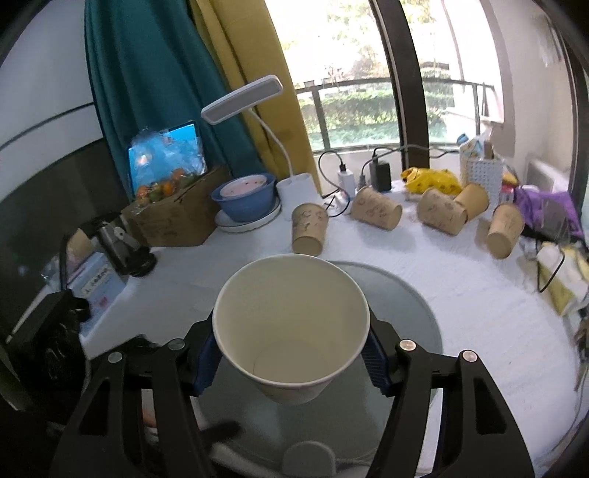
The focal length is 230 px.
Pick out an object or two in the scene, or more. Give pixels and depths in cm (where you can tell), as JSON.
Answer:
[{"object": "round grey glass disc", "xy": [412, 305]}, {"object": "white tablecloth", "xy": [460, 279], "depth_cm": 27.4}, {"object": "white paper cup", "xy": [291, 324], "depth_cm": 13.1}]

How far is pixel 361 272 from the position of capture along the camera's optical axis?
34.9cm

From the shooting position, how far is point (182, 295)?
0.395m

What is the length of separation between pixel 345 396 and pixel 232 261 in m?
0.339

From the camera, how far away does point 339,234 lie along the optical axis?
0.451m

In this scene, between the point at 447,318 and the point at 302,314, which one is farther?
the point at 447,318

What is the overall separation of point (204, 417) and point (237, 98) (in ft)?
1.598

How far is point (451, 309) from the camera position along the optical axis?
0.242m

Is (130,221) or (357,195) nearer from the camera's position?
(357,195)

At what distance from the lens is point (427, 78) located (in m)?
1.443

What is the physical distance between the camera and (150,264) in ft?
1.599

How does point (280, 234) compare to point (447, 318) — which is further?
point (280, 234)

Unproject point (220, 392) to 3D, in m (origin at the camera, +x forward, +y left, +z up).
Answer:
(0.224, 0.088, -0.187)

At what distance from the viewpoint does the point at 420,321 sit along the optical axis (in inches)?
9.67

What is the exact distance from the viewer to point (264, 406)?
20.4 cm

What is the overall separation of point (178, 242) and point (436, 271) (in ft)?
1.922

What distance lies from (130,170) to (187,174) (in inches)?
8.66

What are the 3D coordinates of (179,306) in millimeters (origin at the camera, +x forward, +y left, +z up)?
(373, 209, -121)
